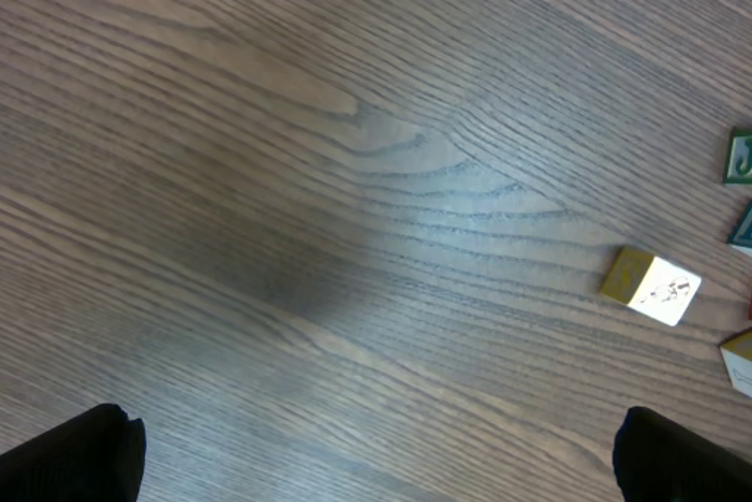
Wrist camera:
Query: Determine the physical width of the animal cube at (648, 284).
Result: 2.8 cm
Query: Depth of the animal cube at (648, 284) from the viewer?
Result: 25.0 cm
